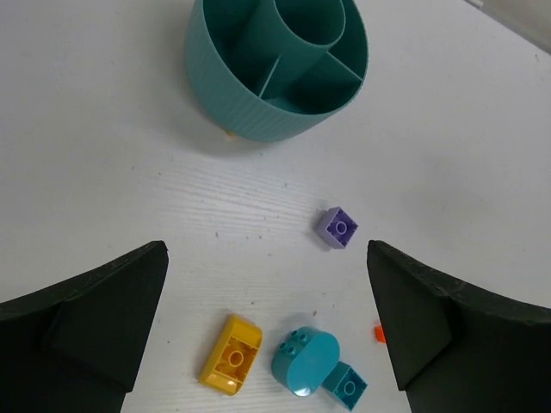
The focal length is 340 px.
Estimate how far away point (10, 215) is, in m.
0.25
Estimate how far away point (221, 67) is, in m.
0.24
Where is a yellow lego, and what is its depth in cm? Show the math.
Pixel: (226, 369)
Edges: (216, 389), (249, 323)
Span in pixels = √((249 − 216)² + (389 − 323)²) = 74 px
True span ≈ 6.0 cm
Distance = focal length × true span ÷ span in pixels = 340 × 6.0 ÷ 74 = 27.6 cm
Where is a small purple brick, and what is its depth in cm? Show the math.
Pixel: (337, 227)
Edges: (323, 217), (350, 238)
Span in pixels = √((350 − 323)² + (238 − 217)²) = 34 px
True span ≈ 3.5 cm
Distance = focal length × true span ÷ span in pixels = 340 × 3.5 ÷ 34 = 35.0 cm
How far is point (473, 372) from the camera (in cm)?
6.9
